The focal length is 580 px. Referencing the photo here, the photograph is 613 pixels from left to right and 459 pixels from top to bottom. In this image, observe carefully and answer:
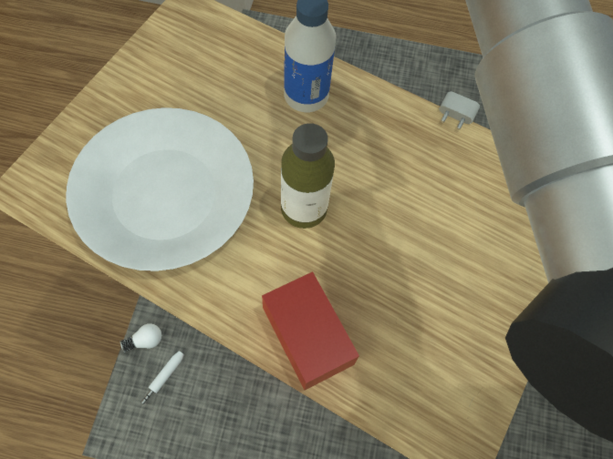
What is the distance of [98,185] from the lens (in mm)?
598

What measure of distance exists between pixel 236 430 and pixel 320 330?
0.116m

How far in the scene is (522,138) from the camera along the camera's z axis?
0.943 feet

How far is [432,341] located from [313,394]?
12.4 centimetres

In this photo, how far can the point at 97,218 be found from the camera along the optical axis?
0.580 metres

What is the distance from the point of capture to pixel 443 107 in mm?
656

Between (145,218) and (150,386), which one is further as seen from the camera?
(145,218)

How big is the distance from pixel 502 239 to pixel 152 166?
37.2 centimetres

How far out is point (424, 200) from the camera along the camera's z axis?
618 mm

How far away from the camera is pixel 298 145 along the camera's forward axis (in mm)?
488

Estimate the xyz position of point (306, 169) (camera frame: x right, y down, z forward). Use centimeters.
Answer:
(0.0, -5.2, 50.6)

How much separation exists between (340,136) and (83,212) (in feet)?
0.928

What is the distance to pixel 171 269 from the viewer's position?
549mm

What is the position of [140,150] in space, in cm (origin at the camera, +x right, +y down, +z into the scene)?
(-17.8, -8.5, 62.2)

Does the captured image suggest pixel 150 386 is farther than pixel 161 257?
No

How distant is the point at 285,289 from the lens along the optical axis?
0.530m

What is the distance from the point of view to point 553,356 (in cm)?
26.9

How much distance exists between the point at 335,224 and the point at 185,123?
7.66 inches

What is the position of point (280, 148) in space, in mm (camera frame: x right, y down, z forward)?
(-28, -88, 637)

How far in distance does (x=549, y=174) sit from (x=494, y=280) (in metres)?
0.326
